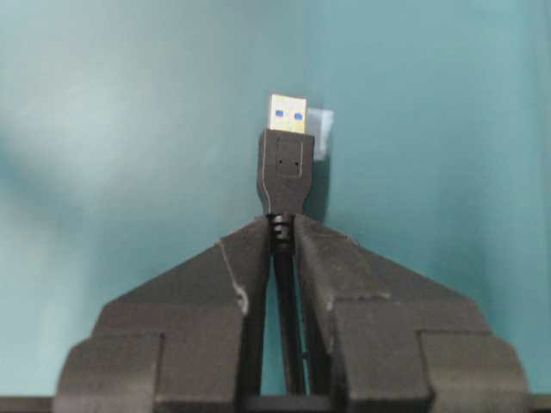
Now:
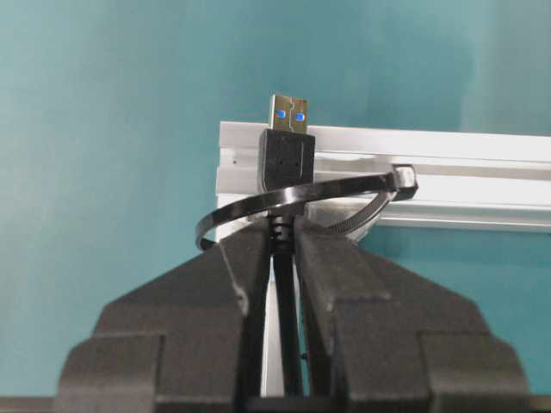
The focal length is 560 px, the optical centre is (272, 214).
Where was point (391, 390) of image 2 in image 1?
on the gripper
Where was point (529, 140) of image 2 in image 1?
out of view
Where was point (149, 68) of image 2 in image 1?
out of view
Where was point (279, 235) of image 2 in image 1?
moved
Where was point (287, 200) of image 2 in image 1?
moved
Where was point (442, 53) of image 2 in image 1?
out of view
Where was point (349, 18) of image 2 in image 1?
out of view
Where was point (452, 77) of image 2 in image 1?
out of view
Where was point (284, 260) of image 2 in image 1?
moved
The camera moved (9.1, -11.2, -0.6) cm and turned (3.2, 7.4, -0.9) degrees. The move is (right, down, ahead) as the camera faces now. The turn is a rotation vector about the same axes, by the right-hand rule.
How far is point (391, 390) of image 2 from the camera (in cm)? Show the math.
Match in image 1: it moves with the camera, so can't triangulate
Depth ≈ 6.6 cm
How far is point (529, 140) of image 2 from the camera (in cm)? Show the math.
Match in image 1: out of view, so can't triangulate
Depth ≈ 19.8 cm
